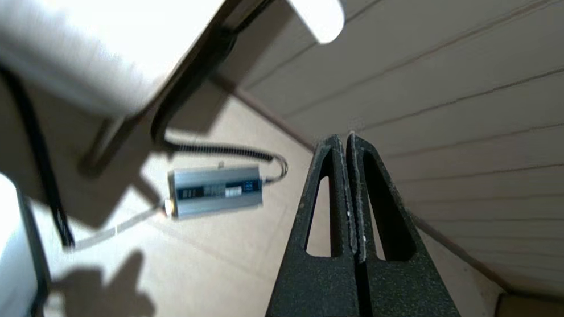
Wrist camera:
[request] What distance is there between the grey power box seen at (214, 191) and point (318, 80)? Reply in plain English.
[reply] My estimate is 408 millimetres.
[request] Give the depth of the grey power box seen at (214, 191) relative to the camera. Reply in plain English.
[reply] The grey power box seen at (214, 191) sits about 1007 millimetres away.
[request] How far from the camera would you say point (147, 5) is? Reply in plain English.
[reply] Estimated at 138 millimetres.
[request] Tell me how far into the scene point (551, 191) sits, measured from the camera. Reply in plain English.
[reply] 823 millimetres, roughly.
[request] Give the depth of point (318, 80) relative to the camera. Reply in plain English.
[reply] It's roughly 859 millimetres from the lens.
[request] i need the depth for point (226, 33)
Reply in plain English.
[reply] The camera is 421 millimetres from point (226, 33).
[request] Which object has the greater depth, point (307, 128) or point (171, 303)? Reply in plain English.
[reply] Point (307, 128), by depth.
